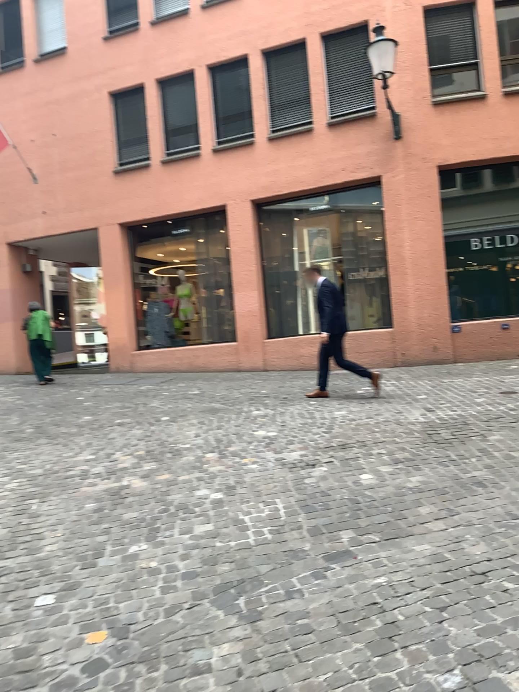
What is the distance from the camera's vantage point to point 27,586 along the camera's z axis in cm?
294

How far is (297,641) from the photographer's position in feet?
7.38

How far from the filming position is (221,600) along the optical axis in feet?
8.73

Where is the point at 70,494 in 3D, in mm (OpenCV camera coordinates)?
(-1377, 1144, 4199)

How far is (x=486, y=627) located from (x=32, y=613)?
2.00 m

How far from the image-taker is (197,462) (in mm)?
4766

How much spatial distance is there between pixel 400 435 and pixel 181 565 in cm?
257

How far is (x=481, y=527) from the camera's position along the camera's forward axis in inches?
121

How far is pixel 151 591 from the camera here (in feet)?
9.14

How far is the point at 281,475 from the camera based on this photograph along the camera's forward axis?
4.28 meters

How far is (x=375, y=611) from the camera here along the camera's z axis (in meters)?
2.37

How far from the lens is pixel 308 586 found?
268cm

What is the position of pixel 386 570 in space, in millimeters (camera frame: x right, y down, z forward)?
(608, 1100, 2719)

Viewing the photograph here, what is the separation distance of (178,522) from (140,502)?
474 millimetres

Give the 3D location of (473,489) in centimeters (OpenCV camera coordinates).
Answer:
(136, 96, 364)
